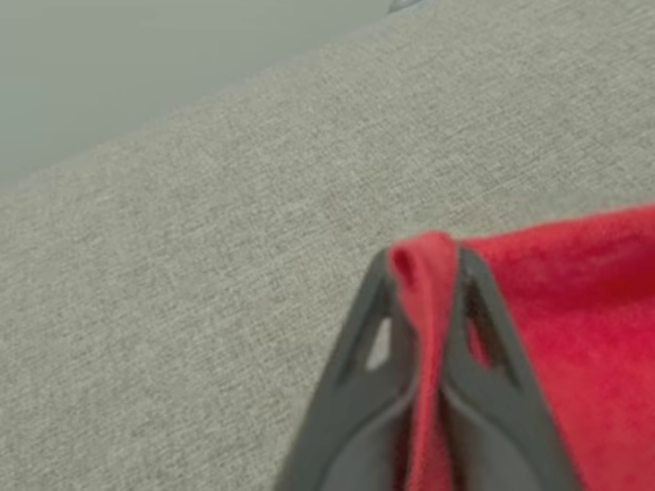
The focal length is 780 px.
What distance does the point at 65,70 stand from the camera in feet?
2.00

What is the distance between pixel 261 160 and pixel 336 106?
0.04 m

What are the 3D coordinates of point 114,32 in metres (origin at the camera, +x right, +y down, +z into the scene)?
(-0.163, -0.165, 0.602)

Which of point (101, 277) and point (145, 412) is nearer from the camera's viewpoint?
point (145, 412)

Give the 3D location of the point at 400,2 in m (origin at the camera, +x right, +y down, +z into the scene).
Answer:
(0.063, -0.210, 0.652)

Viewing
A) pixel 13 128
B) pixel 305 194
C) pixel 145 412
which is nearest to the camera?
pixel 145 412

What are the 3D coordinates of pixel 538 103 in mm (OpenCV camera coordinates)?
(71, -48, 251)

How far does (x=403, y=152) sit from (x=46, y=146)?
0.46 metres

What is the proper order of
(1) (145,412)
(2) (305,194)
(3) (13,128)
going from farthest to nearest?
(3) (13,128)
(2) (305,194)
(1) (145,412)

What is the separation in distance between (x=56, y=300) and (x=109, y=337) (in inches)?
1.39

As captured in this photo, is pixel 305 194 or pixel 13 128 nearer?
pixel 305 194

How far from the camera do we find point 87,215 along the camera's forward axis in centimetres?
29.5

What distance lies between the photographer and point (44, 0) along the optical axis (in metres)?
0.57

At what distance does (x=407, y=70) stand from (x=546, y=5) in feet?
0.21

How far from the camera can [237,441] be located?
0.626 ft

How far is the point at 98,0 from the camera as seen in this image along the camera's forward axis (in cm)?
58.5

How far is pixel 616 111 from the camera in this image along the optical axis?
235mm

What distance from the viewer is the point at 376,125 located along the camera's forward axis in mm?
273

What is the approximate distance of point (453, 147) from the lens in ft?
0.82

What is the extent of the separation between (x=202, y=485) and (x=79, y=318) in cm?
8.4

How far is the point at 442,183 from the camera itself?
23.5 centimetres
